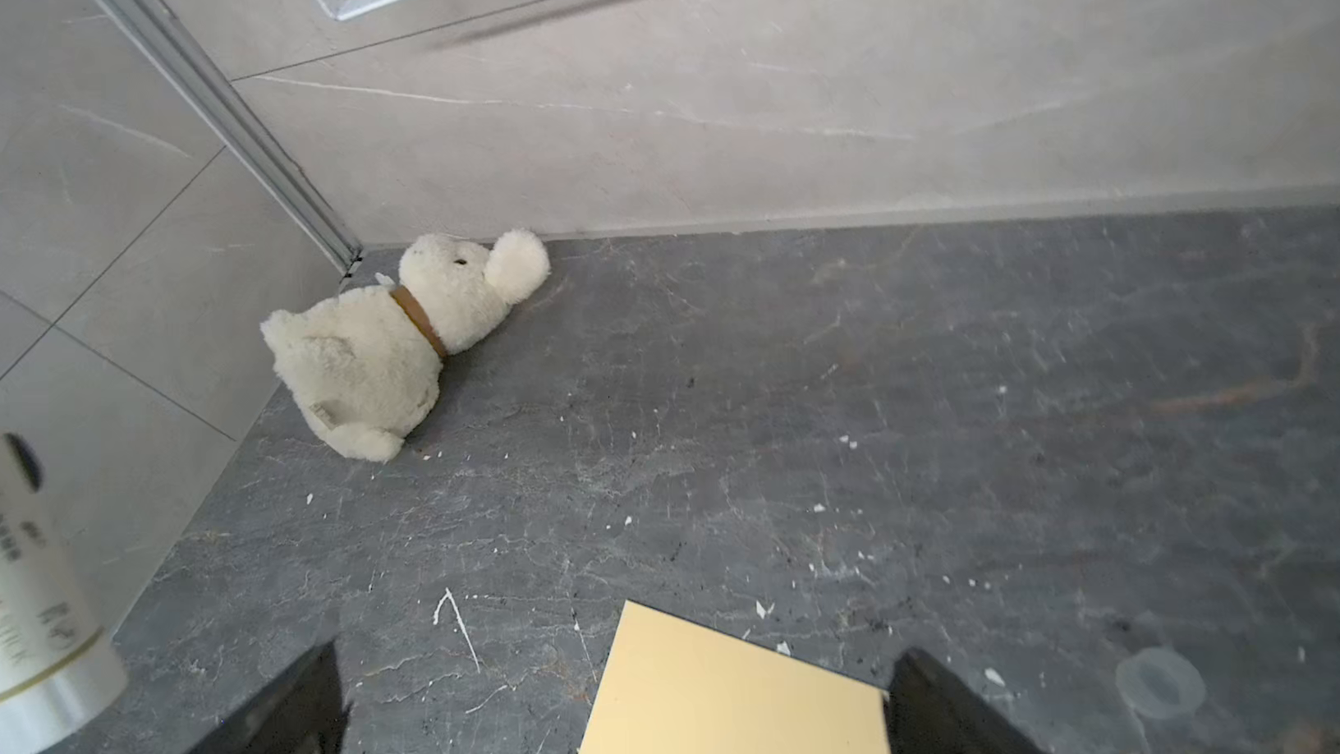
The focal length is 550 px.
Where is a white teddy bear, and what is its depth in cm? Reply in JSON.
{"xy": [384, 350], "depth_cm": 49.5}
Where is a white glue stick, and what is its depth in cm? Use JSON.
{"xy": [1, 613], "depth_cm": 12.4}
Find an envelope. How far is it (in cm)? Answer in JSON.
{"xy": [725, 742], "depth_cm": 32.1}
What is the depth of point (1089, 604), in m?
0.30
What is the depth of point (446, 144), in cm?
62.5
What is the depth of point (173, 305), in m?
0.64
